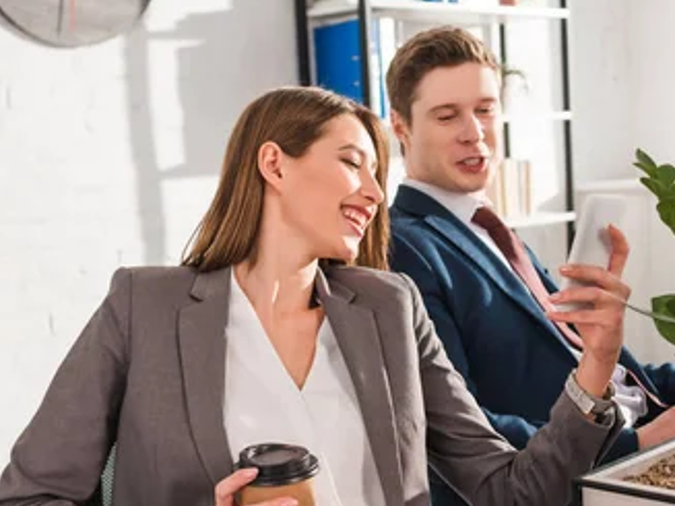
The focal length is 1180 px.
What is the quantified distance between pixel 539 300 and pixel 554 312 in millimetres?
598

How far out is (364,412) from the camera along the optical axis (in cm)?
139

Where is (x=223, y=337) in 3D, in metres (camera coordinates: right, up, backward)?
(-0.13, -0.10, -1.37)

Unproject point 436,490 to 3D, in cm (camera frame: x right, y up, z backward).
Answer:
(14, -33, -165)

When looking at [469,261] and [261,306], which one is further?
[469,261]

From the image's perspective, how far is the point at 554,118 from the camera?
396 cm

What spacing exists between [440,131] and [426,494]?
780 mm

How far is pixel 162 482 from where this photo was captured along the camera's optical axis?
132 centimetres

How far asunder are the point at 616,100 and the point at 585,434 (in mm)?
3283

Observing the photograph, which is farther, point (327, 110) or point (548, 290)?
point (548, 290)

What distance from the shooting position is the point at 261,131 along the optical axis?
146 cm

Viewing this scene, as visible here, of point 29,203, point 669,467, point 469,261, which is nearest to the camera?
point 669,467

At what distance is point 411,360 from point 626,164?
3283mm

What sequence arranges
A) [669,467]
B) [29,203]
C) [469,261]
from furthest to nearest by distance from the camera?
[29,203] > [469,261] > [669,467]

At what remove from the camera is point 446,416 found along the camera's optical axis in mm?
1517

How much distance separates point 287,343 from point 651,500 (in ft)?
1.67

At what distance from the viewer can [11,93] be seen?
2.99 metres

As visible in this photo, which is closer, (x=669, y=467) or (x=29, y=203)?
(x=669, y=467)

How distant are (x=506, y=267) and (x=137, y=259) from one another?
1.55 m

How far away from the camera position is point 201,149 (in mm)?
3354

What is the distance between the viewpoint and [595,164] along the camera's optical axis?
14.5ft

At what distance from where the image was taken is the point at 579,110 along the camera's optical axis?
14.4 ft

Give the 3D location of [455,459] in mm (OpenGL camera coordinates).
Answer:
(151, -266, -1512)
